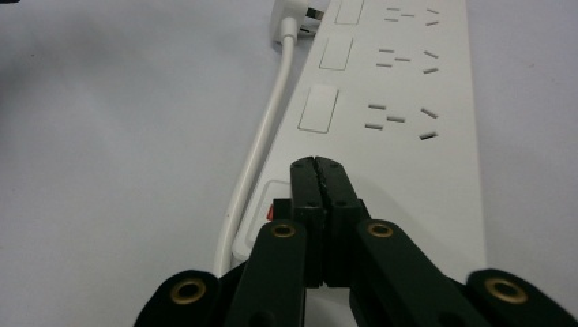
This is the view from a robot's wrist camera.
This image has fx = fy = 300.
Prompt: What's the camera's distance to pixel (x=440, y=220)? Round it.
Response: Roughly 4 in from the viewpoint.

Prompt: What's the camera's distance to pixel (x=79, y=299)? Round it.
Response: Roughly 5 in from the viewpoint.

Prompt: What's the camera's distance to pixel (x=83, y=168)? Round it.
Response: Roughly 6 in from the viewpoint.

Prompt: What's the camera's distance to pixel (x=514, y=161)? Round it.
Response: Roughly 6 in from the viewpoint.

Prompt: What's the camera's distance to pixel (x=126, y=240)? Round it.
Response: Roughly 5 in from the viewpoint.

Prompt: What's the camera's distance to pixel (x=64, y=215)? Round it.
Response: Roughly 6 in from the viewpoint.

